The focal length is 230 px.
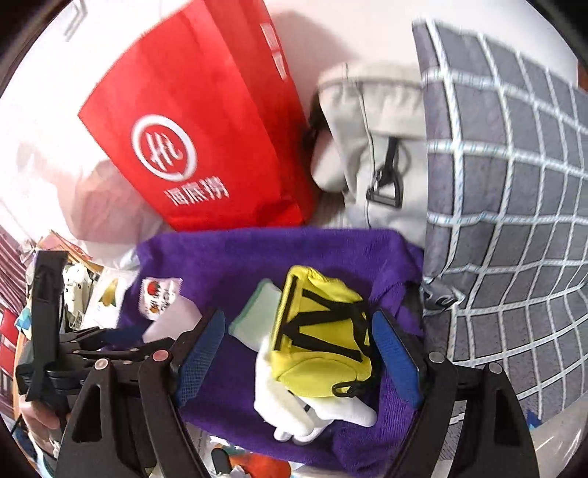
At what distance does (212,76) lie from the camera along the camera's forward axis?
124 mm

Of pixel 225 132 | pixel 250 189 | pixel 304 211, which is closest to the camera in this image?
pixel 225 132

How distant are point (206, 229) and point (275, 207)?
11.7cm

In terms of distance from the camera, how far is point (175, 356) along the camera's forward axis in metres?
0.07

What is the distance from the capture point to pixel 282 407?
0.411ft

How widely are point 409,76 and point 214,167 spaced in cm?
18.9

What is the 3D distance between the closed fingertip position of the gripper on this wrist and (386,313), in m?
0.05

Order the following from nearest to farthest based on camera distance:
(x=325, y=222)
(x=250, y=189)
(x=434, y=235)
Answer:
(x=434, y=235) → (x=250, y=189) → (x=325, y=222)

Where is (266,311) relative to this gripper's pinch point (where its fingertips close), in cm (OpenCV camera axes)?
(-3.1, 2.2, 8.0)

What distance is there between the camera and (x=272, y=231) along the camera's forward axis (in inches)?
9.50

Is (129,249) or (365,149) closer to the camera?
(365,149)

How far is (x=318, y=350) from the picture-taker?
12.7 centimetres

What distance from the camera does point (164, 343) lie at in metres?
0.17

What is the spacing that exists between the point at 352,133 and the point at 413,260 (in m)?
0.12

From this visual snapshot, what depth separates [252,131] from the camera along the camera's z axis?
166 millimetres

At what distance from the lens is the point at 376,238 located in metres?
0.20

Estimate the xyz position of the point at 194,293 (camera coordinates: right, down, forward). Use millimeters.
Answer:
(-133, 55, 265)

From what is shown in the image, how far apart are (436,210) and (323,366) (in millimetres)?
115

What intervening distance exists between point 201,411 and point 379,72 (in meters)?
0.32

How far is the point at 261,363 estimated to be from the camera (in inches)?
6.03

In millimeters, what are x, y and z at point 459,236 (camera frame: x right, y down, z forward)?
(99, -8, 114)

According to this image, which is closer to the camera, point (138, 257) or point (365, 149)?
point (365, 149)

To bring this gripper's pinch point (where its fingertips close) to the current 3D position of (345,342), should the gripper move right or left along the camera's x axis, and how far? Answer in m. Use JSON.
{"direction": "right", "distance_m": 0.029}

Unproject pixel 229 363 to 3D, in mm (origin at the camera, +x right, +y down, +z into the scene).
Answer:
(-70, 114, 200)

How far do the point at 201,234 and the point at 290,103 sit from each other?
192mm

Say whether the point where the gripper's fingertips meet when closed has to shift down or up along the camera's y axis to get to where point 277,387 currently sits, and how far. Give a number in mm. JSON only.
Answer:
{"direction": "down", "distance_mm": 58}
